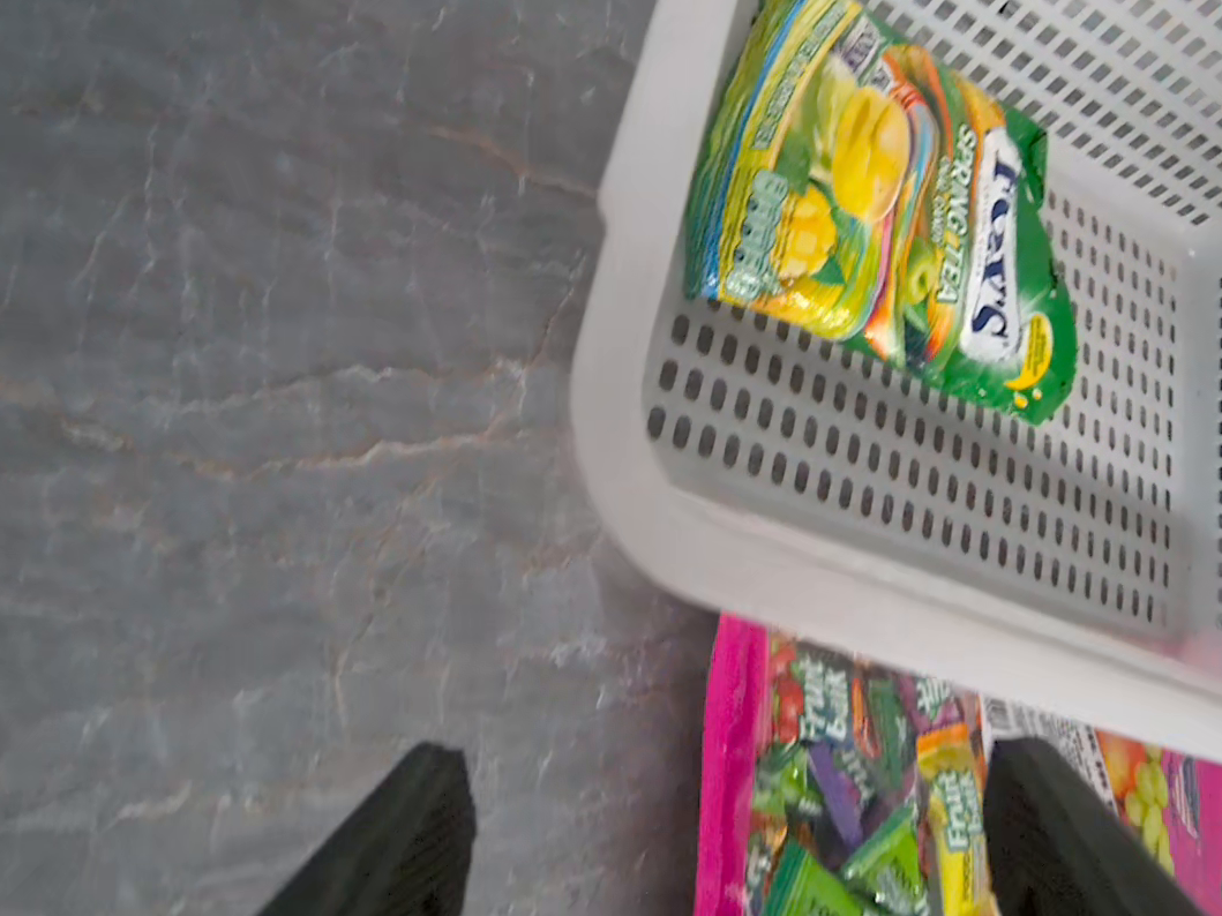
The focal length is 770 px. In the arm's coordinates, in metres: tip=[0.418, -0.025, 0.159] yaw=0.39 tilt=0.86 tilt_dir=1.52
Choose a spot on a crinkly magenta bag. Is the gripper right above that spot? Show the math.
Crinkly magenta bag: pixel (847, 883)
Going straight down, the gripper lands at: (491, 683)
Error right in the image ~ 0.096 m
Error up in the image ~ -0.051 m
Image right, in the arm's axes = (cos(yaw), sin(yaw)) = (cos(0.39), sin(0.39)) = (0.925, 0.380)
Image up, in the arm's axes = (-sin(yaw), cos(yaw)) = (-0.380, 0.925)
Move = error right * image right + error up * image up = 0.096 * (0.925, 0.380) + (-0.051) * (-0.380, 0.925) = (0.108, -0.011) m
New position = tip + move = (0.418, -0.025) + (0.108, -0.011) = (0.526, -0.036) m
Length of the move = sqrt(0.108**2 + (-0.011)**2) = 0.109 m
Lined up (within 0.02 m)? 0.109 >= 0.02, so no
